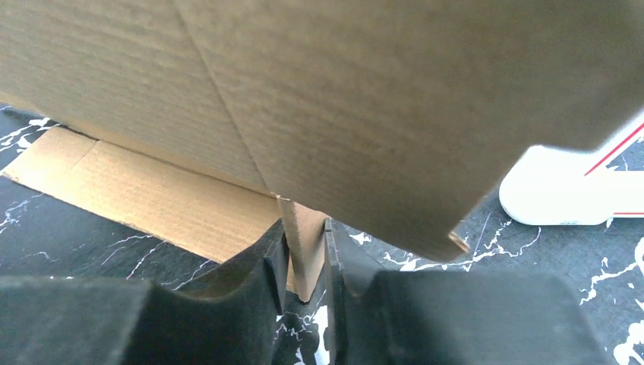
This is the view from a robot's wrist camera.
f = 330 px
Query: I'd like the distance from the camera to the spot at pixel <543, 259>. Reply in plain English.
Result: It's 17.7 cm away.
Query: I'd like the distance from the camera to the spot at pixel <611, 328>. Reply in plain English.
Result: It's 15.7 cm away.
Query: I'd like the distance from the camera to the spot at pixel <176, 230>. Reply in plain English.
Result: It's 18.7 cm away.
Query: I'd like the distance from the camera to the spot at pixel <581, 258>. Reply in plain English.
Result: It's 17.7 cm away.
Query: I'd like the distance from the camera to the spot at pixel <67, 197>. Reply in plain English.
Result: It's 20.2 cm away.
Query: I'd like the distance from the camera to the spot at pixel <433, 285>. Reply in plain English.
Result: It's 3.3 cm away.
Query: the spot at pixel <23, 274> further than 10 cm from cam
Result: Yep.
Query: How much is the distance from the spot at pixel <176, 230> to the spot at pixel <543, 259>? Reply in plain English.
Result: Roughly 20.4 cm.
